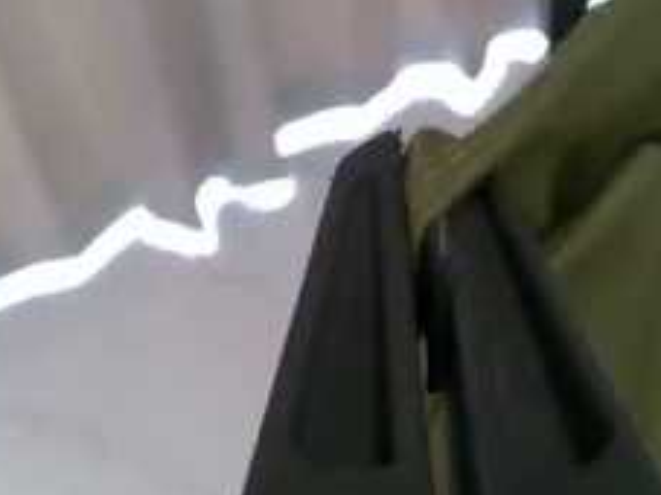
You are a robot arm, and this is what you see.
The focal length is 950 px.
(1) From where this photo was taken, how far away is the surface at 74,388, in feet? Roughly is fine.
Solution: 4 ft.
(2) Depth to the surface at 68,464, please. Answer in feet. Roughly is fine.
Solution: 4 ft.
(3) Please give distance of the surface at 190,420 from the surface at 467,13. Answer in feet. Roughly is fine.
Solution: 3 ft.
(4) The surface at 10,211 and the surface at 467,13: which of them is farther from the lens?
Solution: The surface at 467,13.
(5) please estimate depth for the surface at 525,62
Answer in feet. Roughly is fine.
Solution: 6 ft.
